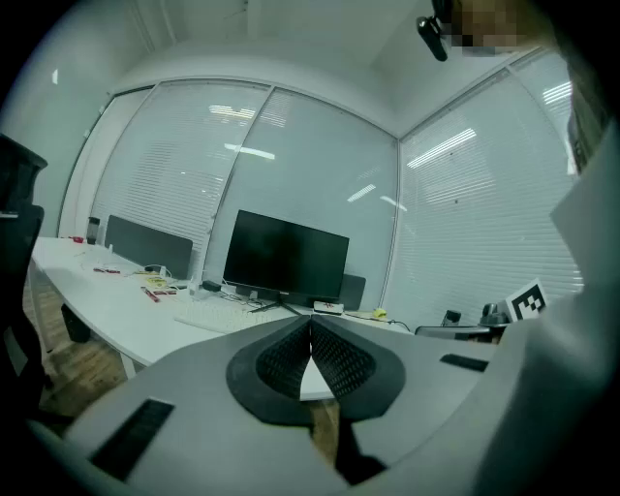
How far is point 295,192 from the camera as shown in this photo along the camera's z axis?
0.905m

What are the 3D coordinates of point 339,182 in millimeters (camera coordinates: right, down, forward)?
(213, -454, 984)

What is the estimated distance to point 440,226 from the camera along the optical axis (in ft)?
2.478

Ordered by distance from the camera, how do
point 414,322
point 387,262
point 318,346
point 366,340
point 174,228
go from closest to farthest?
point 366,340 < point 318,346 < point 174,228 < point 414,322 < point 387,262

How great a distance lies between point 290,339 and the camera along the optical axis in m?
0.073

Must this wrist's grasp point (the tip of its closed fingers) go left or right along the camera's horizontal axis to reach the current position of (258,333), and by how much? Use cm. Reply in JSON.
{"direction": "left", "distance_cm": 3.6}

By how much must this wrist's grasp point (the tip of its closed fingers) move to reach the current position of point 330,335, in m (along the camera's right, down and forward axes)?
(0.004, -0.002, -0.034)

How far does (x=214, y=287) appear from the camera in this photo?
64.2 centimetres

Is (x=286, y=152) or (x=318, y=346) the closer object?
(x=318, y=346)

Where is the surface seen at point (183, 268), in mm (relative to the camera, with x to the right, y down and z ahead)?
(-718, 130, 678)

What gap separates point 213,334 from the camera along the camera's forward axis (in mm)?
380

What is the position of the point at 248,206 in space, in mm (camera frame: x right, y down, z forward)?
(-369, -238, 829)

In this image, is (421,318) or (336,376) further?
(421,318)

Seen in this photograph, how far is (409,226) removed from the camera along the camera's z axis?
986 mm

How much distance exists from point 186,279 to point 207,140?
91.2 centimetres

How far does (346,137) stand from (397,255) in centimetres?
104.3

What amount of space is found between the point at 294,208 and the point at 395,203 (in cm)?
85.8

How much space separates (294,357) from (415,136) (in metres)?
1.732

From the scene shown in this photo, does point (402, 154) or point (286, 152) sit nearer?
point (286, 152)

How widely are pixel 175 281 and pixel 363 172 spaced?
1457 millimetres

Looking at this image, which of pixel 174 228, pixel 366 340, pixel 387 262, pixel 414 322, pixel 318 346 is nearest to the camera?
pixel 366 340

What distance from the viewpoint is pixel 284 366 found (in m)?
0.065

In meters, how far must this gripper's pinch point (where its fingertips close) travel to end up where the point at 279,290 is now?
0.632

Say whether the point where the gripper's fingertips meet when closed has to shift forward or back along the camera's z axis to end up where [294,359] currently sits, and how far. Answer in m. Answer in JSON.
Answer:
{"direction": "back", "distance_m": 0.036}

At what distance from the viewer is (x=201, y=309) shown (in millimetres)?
460

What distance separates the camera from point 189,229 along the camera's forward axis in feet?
2.363

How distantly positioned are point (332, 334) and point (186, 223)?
1000 mm
